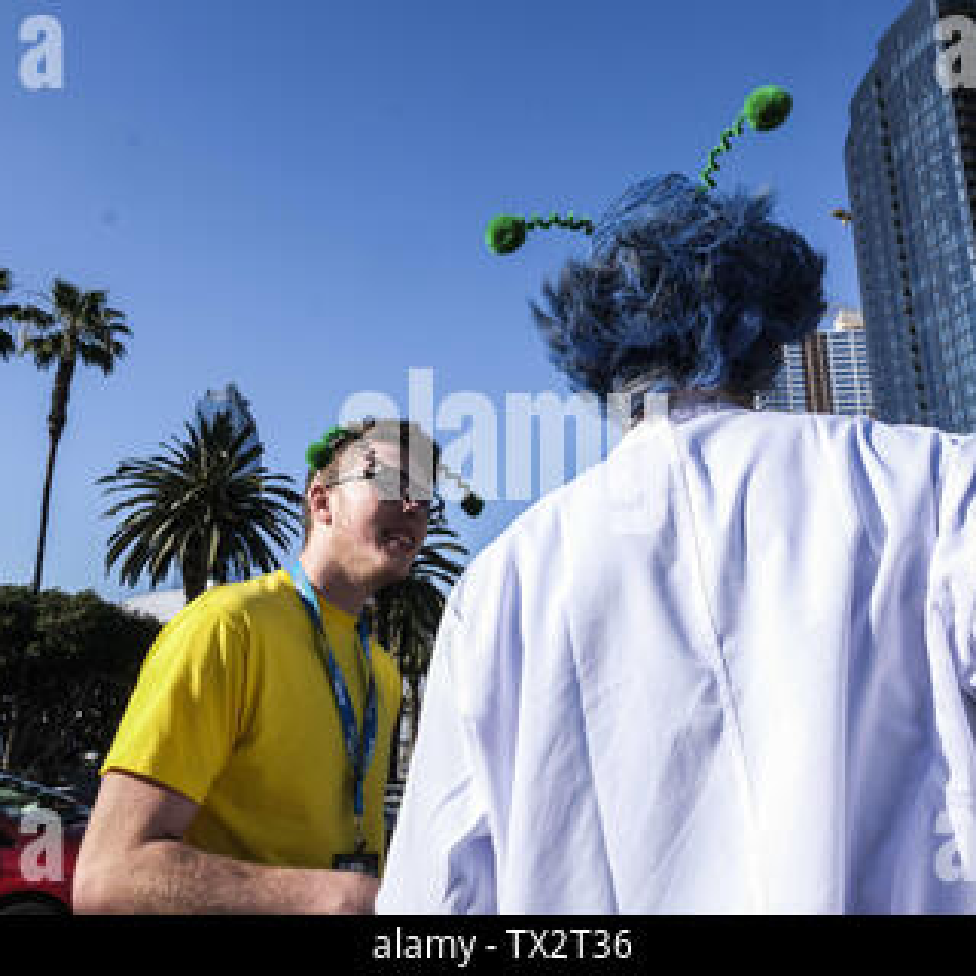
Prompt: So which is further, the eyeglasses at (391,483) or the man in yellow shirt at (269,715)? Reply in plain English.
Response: The eyeglasses lies farther out.

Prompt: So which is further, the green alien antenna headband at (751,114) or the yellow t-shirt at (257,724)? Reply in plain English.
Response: The yellow t-shirt lies farther out.

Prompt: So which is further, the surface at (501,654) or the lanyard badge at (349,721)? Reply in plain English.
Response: The lanyard badge at (349,721) lies farther out.

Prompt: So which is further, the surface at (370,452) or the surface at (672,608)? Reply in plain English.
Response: The surface at (370,452) lies farther out.

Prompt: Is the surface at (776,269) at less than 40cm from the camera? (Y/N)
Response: N.

